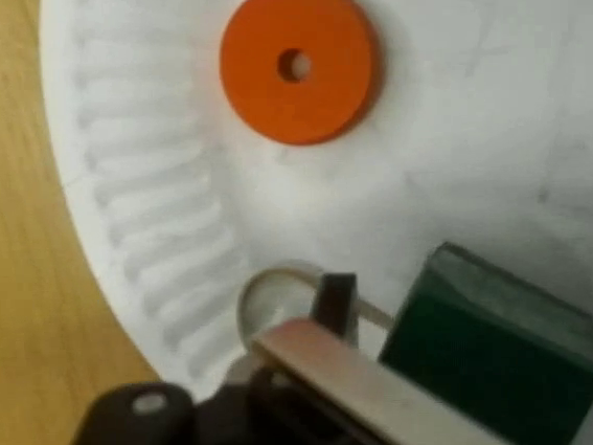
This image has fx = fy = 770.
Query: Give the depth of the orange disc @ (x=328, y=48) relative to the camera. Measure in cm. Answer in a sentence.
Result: The orange disc @ (x=328, y=48) sits 18.0 centimetres from the camera.
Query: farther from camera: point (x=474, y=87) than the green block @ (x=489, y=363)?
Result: Yes.
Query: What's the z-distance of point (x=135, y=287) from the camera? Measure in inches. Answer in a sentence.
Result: The estimated depth of point (x=135, y=287) from the camera is 7.9 inches.
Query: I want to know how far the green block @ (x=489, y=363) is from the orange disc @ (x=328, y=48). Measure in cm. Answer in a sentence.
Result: The direct distance between the green block @ (x=489, y=363) and the orange disc @ (x=328, y=48) works out to 8.2 centimetres.
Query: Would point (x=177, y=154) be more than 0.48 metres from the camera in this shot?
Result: No.
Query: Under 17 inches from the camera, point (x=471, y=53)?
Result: Yes.
